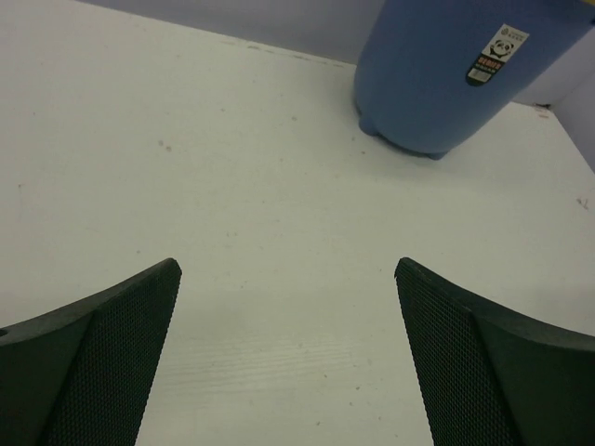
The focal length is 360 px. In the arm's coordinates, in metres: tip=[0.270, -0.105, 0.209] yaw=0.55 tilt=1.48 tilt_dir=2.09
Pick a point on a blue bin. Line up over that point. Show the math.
Blue bin: pixel (442, 64)
Going straight down, the gripper lands at: (216, 388)
Gap right in the image ≈ 0.187 m
Gap up in the image ≈ 0.320 m
Image right, in the arm's axes = (cos(yaw), sin(yaw)) = (cos(0.55), sin(0.55)) = (0.853, 0.523)
Image up, in the arm's axes = (-sin(yaw), cos(yaw)) = (-0.523, 0.853)
Move = gap right × image right + gap up × image up = 0.187 × (0.853, 0.523) + 0.320 × (-0.523, 0.853) = (-0.008, 0.371) m
Target = tip + move = (0.270, -0.105) + (-0.008, 0.371) = (0.262, 0.266) m
Distance to move = √((-0.008)² + 0.371²) = 0.371 m
Lined up before the move (within 0.02 m)? 0.371 ≥ 0.02, so no
